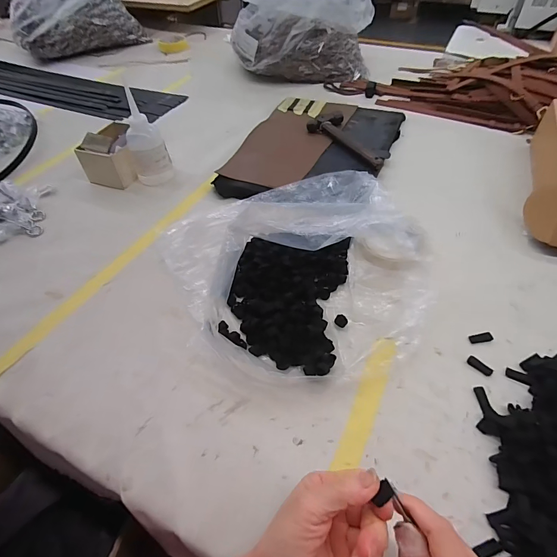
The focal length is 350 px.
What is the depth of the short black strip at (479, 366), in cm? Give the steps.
Opposite edges: (467, 358), (492, 374)
Real size ≈ 3.2 cm
Size in the image = √((492 − 467)² + (374 − 358)²) = 30 px
Distance from the camera = focal length × real size ÷ size in the image = 350 × 3.2 ÷ 30 = 37.3 cm
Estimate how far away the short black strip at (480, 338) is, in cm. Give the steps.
Opposite edges: (468, 340), (492, 336)
Real size ≈ 2.8 cm
Size in the image = √((492 − 468)² + (340 − 336)²) = 24 px
Distance from the camera = focal length × real size ÷ size in the image = 350 × 2.8 ÷ 24 = 40.8 cm
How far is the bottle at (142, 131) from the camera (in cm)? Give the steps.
Opposite edges: (124, 82), (162, 183)
Real size ≈ 18.3 cm
Size in the image = √((162 − 124)² + (183 − 82)²) = 108 px
Distance from the camera = focal length × real size ÷ size in the image = 350 × 18.3 ÷ 108 = 59.3 cm
